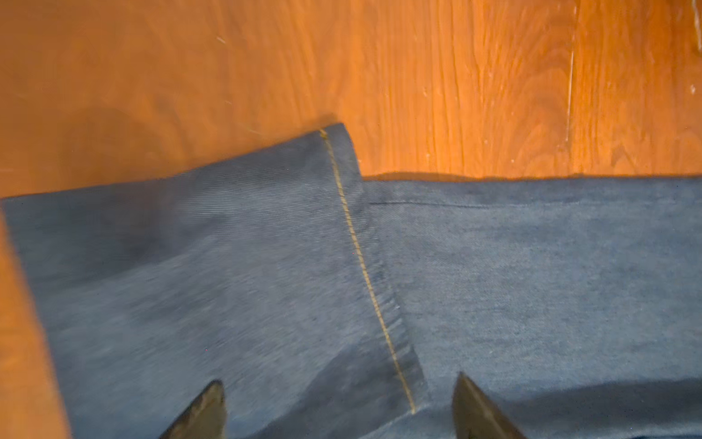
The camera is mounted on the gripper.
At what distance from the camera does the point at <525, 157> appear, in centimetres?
20.4 centimetres
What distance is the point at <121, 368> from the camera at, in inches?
6.4 inches
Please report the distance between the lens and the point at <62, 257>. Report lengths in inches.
6.0 inches
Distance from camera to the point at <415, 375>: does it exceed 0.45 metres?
No
